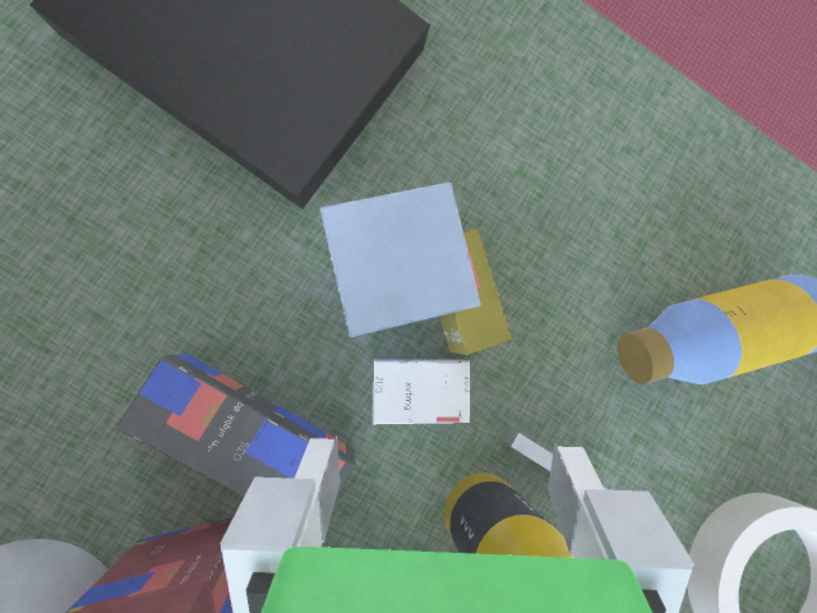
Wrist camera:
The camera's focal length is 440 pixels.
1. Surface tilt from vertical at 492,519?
about 0°
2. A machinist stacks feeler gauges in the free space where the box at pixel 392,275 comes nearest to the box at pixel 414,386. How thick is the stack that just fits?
about 1.6 cm
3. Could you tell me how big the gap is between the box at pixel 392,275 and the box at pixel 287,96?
about 3.3 cm
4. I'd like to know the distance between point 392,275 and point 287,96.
about 14.3 cm
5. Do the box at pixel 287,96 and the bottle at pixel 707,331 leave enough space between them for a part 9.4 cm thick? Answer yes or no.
yes
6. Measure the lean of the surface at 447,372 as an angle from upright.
about 90°
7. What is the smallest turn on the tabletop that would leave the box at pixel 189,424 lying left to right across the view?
about 31°
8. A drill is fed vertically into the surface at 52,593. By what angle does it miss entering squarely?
about 86°
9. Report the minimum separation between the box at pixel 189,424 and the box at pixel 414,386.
about 1.9 cm
